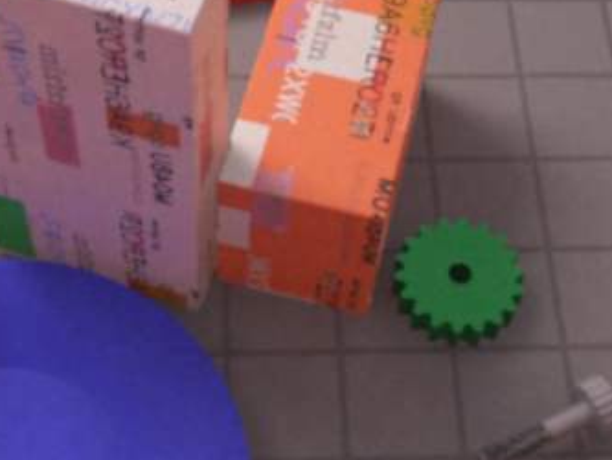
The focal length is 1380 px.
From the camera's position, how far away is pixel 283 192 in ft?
1.746

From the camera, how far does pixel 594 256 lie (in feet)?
2.030

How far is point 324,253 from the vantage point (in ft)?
1.839

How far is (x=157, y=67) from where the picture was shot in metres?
0.450

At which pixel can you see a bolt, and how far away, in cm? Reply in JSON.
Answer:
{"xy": [585, 413], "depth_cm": 56.3}

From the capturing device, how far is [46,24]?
17.66 inches

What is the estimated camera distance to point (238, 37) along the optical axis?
67.1cm

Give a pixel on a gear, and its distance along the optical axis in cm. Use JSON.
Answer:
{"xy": [451, 300], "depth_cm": 58.7}
